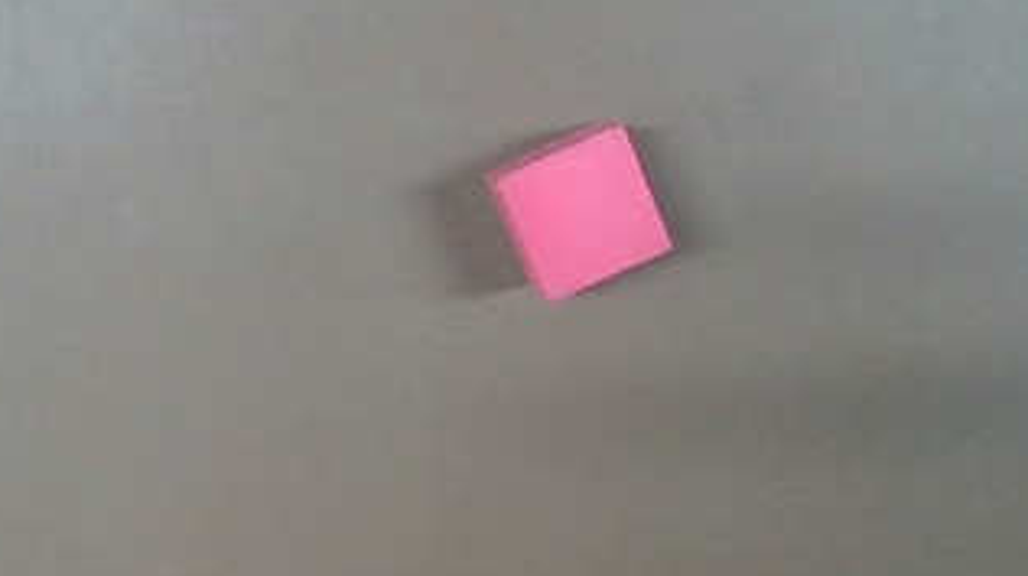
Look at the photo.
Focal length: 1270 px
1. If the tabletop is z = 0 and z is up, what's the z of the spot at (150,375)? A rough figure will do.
~0 cm
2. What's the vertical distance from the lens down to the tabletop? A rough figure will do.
~61 cm
